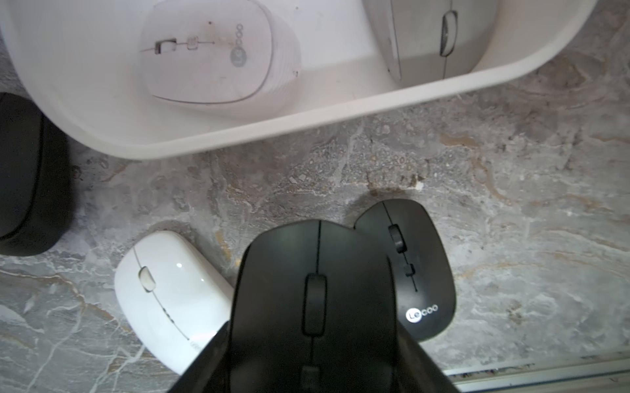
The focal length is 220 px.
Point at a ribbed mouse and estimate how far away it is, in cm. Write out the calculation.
Position in the image: (211, 58)
Edges: (139, 59), (301, 59)
Size in the image = 301 − 139 = 162 px
True size ≈ 9.6 cm
Depth = focal length × true size ÷ size in the image = 220 × 9.6 ÷ 162 = 13.0 cm
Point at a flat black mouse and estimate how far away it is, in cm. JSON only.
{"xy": [419, 272], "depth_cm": 14.1}
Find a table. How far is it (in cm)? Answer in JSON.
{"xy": [511, 204], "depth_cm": 16.4}
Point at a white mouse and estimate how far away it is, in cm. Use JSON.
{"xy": [170, 289], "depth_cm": 14.1}
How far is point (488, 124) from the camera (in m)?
0.16
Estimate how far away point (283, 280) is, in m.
0.07
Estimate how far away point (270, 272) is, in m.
0.08
